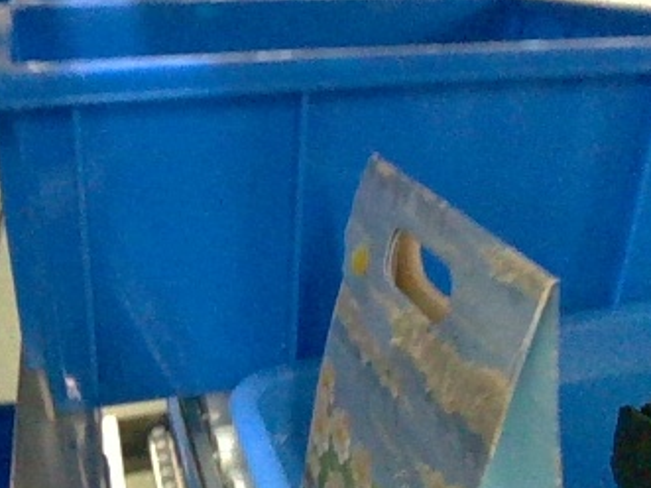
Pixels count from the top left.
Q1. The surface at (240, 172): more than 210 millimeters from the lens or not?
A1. Yes

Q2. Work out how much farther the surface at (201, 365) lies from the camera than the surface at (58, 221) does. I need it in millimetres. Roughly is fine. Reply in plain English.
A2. The front-to-back separation from the surface at (58, 221) back to the surface at (201, 365) is 58 millimeters.

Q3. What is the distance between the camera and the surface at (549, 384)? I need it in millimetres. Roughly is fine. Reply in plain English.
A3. In this image, the depth of the surface at (549, 384) is roughly 229 millimeters.

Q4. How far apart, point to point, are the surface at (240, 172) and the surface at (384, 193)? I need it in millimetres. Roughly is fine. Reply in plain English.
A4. Measured in 3D, the distance from the surface at (240, 172) to the surface at (384, 193) is 92 millimeters.

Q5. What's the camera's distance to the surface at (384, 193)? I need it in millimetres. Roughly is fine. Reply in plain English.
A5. In camera coordinates, the surface at (384, 193) has a depth of 305 millimeters.

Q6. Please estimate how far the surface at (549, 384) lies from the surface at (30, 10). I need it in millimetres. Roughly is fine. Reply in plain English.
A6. The 3D distance between the surface at (549, 384) and the surface at (30, 10) comes to 523 millimeters.

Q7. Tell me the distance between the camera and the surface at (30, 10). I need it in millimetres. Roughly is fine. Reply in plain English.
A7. As far as I can tell, the surface at (30, 10) is 600 millimeters from the camera.

